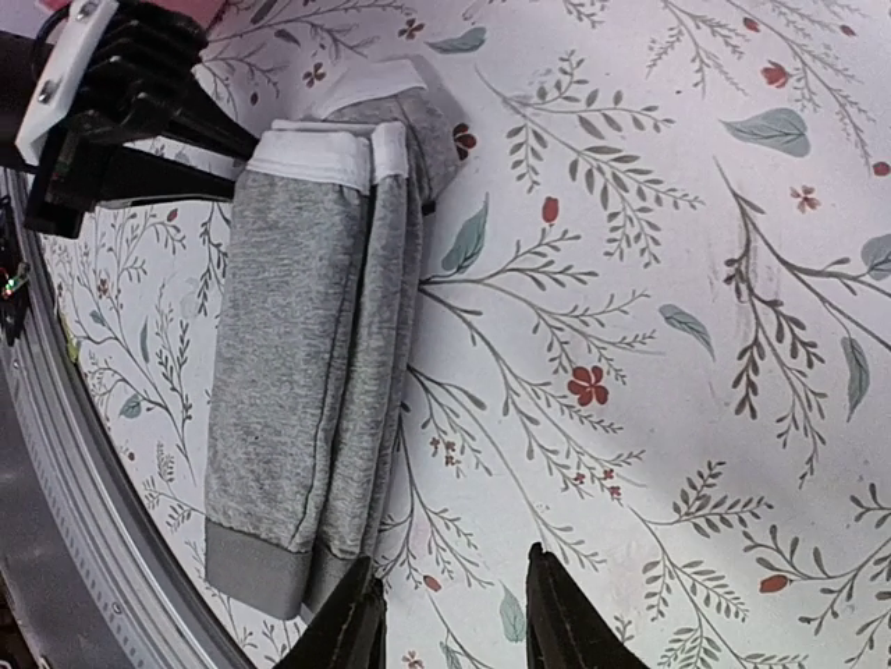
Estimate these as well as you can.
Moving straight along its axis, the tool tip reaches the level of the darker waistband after 5 cm.
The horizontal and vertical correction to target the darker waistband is 8 cm to the left and 7 cm down.
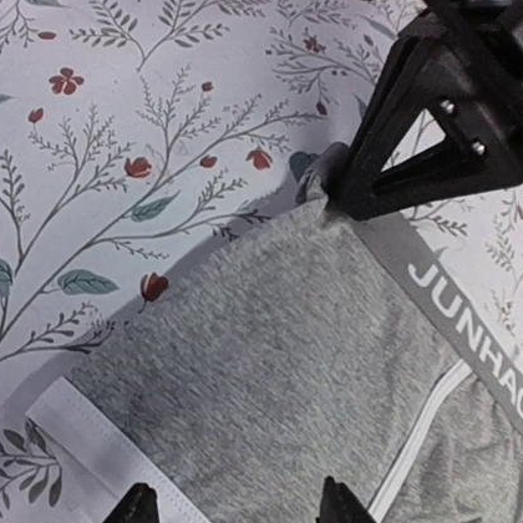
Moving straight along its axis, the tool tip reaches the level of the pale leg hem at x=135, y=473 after 4 cm.
